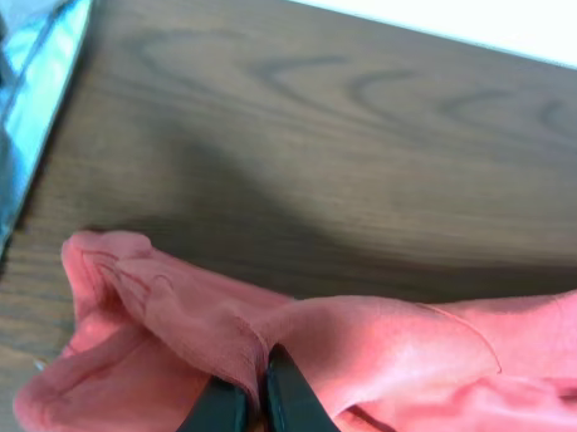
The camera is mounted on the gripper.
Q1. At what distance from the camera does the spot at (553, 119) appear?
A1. about 19.2 in

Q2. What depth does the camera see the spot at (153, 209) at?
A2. about 11.2 in

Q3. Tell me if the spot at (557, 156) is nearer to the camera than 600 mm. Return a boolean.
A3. true

